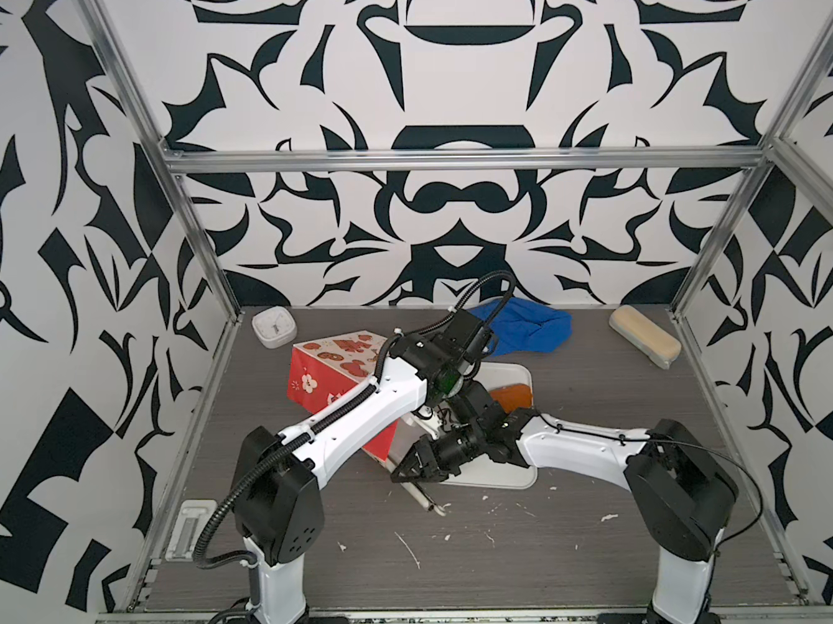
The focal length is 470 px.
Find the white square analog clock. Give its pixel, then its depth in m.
(275, 327), 1.143 m
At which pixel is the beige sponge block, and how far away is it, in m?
(663, 349), 1.114 m
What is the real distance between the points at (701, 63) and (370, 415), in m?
0.854
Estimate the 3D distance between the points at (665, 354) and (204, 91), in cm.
110.4
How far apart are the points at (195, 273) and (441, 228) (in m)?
0.592
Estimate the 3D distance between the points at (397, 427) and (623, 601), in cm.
48.1
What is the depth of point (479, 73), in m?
0.844
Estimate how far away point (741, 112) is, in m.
0.900
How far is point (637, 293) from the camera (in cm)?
123.2
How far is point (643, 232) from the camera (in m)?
1.107
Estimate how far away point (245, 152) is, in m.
0.956
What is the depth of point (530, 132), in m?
0.935
